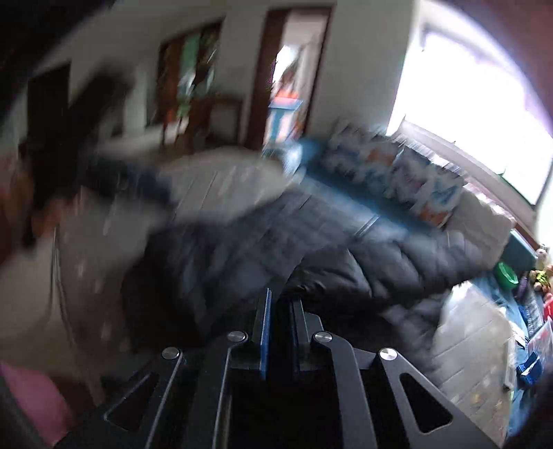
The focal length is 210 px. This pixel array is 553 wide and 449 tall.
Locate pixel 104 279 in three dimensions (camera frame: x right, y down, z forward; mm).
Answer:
(-272, 70, 245)

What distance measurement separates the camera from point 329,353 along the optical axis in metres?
0.066

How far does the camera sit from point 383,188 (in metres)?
1.487

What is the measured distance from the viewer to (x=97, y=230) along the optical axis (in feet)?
1.061

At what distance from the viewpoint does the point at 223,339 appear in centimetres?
7.4

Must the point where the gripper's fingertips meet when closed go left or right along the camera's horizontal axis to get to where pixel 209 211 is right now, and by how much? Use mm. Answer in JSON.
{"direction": "left", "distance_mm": 141}

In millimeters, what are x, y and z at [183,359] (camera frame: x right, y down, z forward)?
(-35, 47, 64)

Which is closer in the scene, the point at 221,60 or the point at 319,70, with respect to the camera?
the point at 319,70

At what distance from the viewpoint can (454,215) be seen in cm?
117.0

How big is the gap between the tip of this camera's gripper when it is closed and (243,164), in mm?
616

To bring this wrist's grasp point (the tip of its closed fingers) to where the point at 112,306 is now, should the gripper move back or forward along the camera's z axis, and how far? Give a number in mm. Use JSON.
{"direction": "forward", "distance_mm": 88}

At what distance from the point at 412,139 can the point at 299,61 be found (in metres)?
2.443

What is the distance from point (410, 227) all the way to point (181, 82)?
3667 mm

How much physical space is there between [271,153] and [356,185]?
719mm

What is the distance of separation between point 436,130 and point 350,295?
2.539m

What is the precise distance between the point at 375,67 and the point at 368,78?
0.460 ft

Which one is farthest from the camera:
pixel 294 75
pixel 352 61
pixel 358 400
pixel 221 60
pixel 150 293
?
pixel 294 75

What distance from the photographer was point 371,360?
0.065 m

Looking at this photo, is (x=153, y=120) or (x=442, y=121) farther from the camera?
(x=153, y=120)

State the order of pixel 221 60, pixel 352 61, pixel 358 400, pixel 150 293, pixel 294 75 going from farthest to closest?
pixel 294 75 > pixel 221 60 > pixel 352 61 > pixel 150 293 > pixel 358 400

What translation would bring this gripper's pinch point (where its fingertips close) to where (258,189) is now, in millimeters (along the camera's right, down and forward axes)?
(-51, -154, 406)

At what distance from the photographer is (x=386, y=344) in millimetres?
160

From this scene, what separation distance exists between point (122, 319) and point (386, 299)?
1.004 feet

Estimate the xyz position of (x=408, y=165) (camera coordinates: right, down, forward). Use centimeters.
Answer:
(98.1, -52.8, 132.0)

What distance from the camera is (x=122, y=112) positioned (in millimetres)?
2349

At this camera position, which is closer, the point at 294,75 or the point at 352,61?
the point at 352,61

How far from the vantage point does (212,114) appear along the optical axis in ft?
8.251
